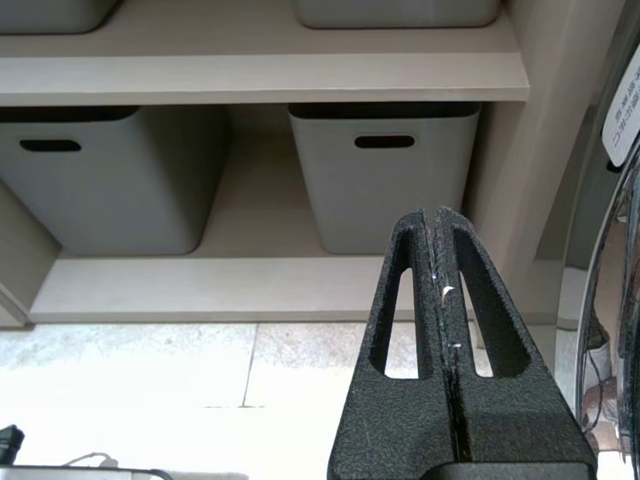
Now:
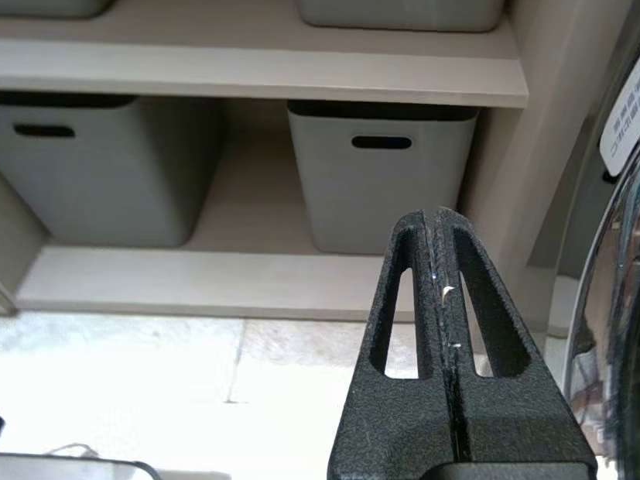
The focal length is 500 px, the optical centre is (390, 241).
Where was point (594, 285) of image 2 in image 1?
[602, 279]
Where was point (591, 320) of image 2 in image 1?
[601, 315]
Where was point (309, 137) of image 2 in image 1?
[312, 139]
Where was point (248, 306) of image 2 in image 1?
[258, 311]
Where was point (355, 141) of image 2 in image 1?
[358, 141]
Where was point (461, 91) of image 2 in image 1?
[461, 87]
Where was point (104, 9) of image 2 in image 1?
[102, 22]
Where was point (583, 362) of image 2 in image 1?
[594, 358]
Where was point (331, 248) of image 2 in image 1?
[339, 249]
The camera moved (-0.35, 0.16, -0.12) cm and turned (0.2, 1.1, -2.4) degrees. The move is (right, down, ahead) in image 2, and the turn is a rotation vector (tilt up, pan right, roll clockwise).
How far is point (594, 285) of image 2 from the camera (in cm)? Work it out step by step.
Same point in image 1: (602, 279)
Lens distortion: small
With the camera's turn undone = (602, 279) rotated by (-0.2, -1.1, 2.4) degrees = (589, 289)
Disparity in x = 589 - 594 = -5 px, too small to triangulate
Depth by eye ≈ 30.1 cm
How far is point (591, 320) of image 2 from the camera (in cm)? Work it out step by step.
Same point in image 1: (601, 315)
Lens distortion: small
With the camera's turn undone = (601, 315) rotated by (-0.2, -1.1, 2.4) degrees = (587, 325)
Disparity in y = 325 - 320 = 5 px, too small to triangulate
Depth by eye ≈ 30.6 cm
